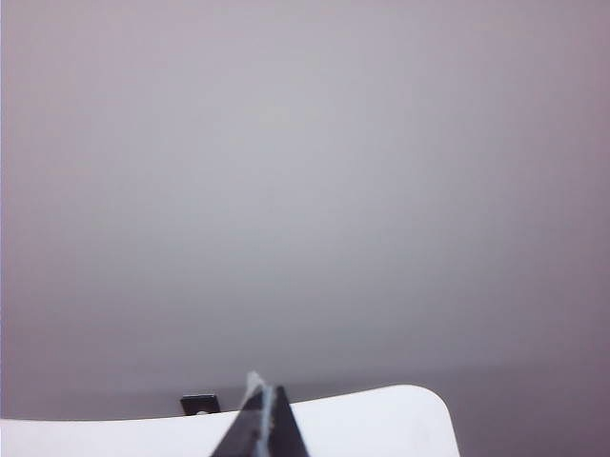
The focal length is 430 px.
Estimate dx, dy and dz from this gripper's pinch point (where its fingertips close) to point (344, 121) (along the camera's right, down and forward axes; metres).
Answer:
(0.066, -0.215, 0.634)

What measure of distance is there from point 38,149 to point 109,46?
0.241m

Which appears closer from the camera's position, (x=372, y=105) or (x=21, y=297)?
(x=372, y=105)

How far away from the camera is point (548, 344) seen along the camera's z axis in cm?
85.8

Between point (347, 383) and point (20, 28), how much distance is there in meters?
0.899

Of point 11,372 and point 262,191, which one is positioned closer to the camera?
point 262,191

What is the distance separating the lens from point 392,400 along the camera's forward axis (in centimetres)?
52.8

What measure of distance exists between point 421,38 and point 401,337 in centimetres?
55.9

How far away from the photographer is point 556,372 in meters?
0.880

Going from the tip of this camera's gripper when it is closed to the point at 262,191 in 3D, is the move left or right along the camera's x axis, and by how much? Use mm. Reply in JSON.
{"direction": "left", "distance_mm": 78}

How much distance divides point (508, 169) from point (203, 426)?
0.618 metres

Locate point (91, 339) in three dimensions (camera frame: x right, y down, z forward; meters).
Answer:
(-0.482, 0.247, 0.958)

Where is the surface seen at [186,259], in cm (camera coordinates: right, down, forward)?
(-24.4, 6.4, 85.3)

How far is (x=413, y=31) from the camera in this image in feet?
2.220

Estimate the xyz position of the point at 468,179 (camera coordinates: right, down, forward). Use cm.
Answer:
(27.4, -8.3, 75.3)

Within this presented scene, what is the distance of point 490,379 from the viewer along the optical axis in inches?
35.51

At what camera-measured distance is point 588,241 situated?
0.773 m

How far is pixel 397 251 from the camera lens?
2.668ft

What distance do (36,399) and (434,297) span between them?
97.2 cm

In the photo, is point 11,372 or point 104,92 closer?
point 104,92

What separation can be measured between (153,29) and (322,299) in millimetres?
561

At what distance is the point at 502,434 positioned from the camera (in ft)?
3.121

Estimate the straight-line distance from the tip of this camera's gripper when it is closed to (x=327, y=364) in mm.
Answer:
872

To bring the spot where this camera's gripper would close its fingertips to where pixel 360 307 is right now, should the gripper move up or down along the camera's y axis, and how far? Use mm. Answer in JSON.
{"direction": "down", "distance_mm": 125}

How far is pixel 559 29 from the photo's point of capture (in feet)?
2.155
